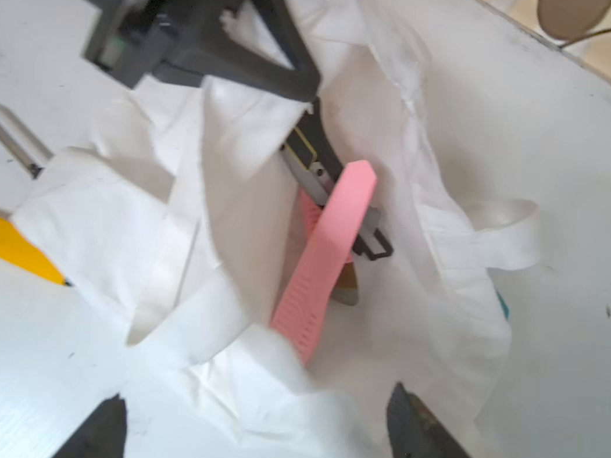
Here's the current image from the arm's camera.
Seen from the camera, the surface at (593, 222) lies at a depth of 38.8 centimeters.
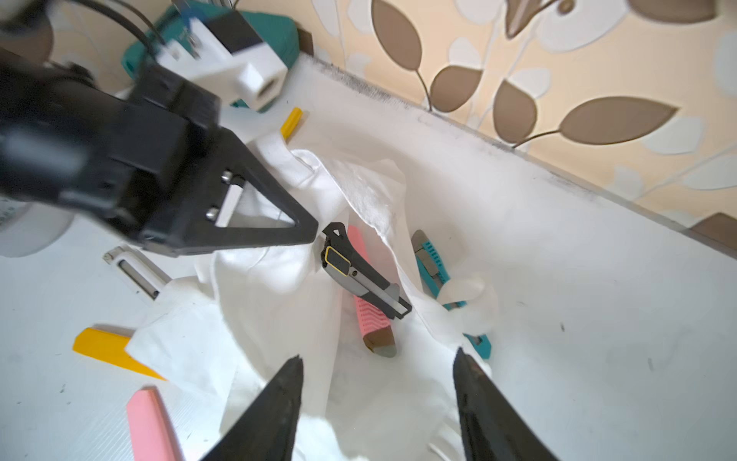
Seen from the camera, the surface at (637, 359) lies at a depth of 30.0 centimeters.
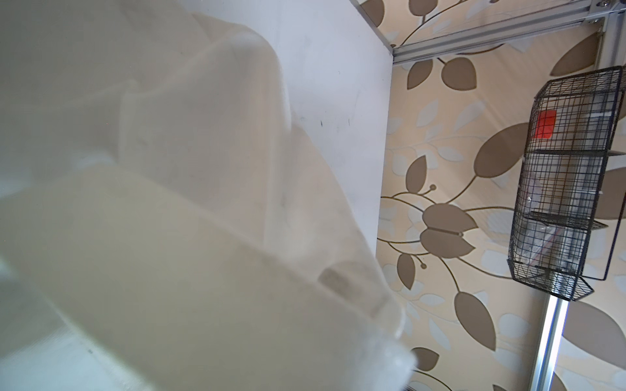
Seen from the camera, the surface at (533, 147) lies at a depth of 44.9 centimeters.
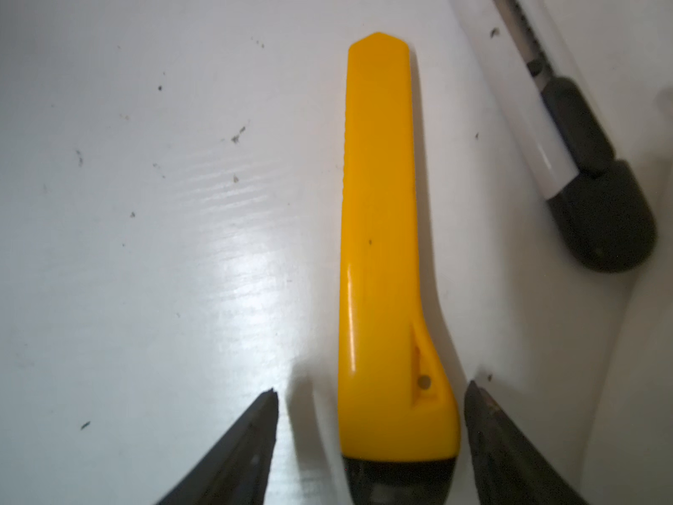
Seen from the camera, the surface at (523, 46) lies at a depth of 9.8 centimeters.
